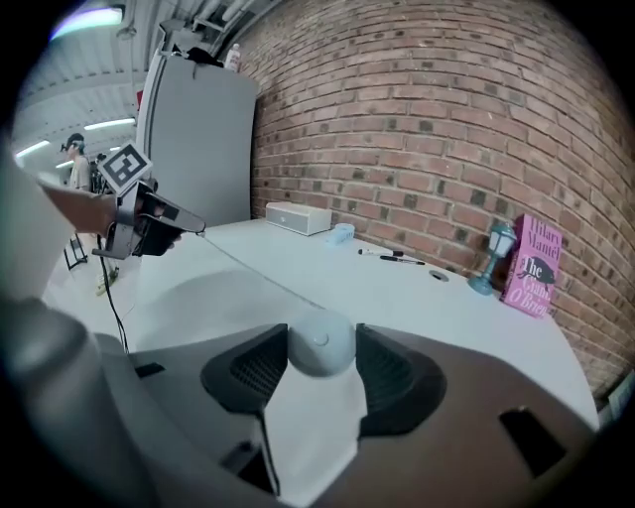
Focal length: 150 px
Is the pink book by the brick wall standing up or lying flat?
The pink book is standing upright, leaning against the wall.
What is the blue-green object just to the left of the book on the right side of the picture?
A small lamppost-style lantern
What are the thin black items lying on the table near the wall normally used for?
Writing or drawing
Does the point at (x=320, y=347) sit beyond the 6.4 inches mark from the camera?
No
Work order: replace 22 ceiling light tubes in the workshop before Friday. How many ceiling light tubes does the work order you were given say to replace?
The work order says to replace 22 ceiling light tubes.
